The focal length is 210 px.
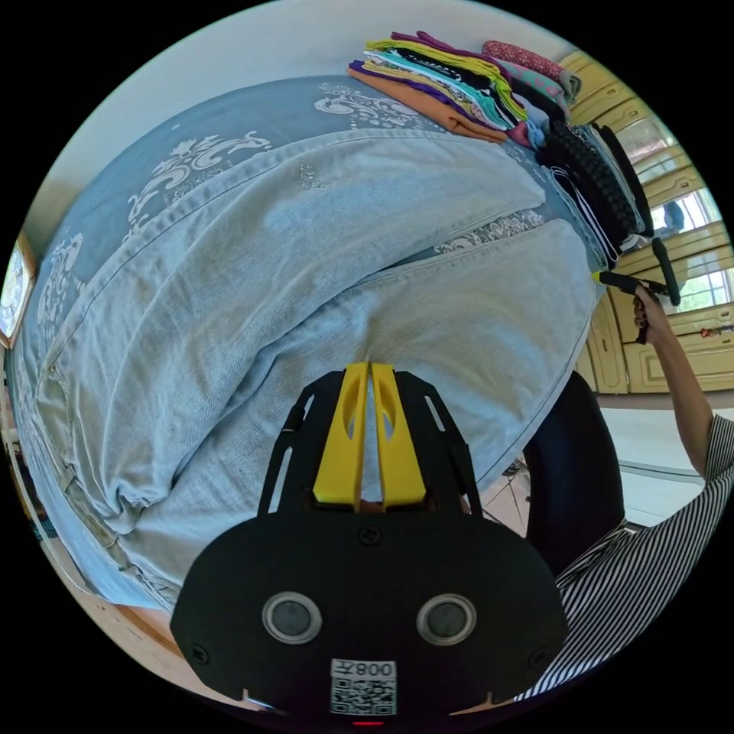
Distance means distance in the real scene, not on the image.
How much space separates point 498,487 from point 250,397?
1.539m

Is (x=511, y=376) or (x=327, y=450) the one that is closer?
(x=327, y=450)

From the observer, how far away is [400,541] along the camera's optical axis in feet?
0.150

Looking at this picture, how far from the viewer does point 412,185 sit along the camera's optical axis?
259 mm

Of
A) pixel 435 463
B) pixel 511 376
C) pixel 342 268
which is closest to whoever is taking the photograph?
pixel 435 463

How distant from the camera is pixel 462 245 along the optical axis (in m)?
0.271

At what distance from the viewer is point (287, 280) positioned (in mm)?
202

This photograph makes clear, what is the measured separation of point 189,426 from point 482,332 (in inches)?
13.65

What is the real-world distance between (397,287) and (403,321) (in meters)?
0.041

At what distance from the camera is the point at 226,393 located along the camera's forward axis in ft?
0.547

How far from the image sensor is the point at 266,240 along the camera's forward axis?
20.4 cm

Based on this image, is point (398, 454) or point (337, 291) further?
point (337, 291)

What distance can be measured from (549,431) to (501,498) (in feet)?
4.064

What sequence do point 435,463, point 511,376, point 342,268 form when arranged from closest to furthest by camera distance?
1. point 435,463
2. point 342,268
3. point 511,376

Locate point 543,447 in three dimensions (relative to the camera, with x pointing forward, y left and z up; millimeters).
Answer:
(346, -360, -152)

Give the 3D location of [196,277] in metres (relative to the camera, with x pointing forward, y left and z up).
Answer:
(0.184, 0.198, 0.111)

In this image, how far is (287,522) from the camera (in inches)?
1.92

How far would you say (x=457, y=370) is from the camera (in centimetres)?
24.2

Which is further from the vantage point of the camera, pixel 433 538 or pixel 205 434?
pixel 205 434

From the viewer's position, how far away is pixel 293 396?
19.9 centimetres

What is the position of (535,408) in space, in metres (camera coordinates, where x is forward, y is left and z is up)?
(0.289, -0.271, -0.056)

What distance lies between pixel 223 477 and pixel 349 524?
195mm

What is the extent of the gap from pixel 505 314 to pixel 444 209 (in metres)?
0.190
